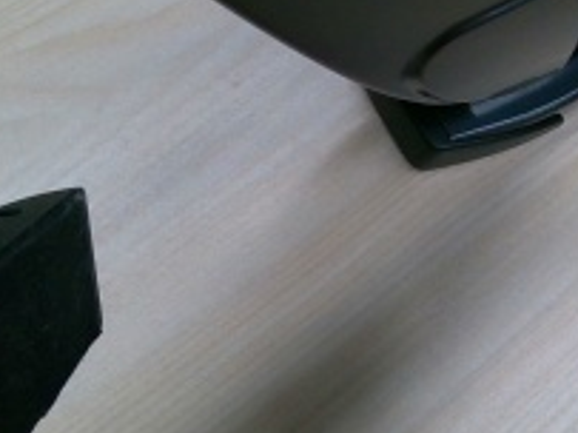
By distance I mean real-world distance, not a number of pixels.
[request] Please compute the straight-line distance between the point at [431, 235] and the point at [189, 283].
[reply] Just about 2.7 in.
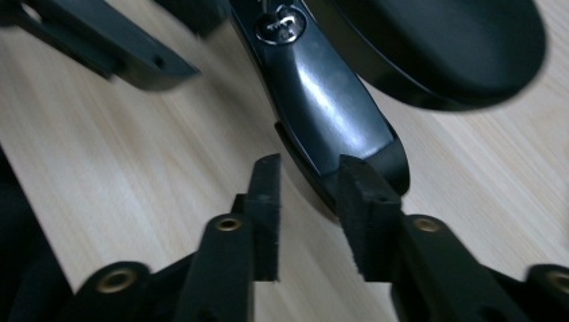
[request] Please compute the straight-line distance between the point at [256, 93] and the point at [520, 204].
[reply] Just about 5.9 in.
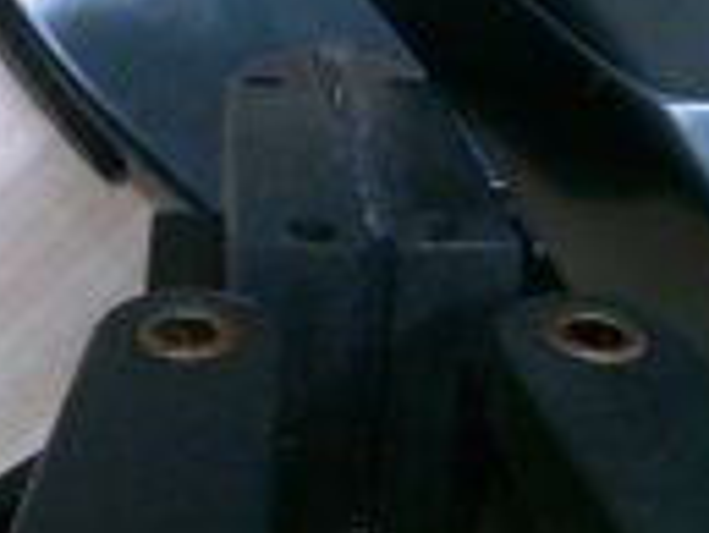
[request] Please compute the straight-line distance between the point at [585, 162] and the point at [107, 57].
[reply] Just about 3.4 in.
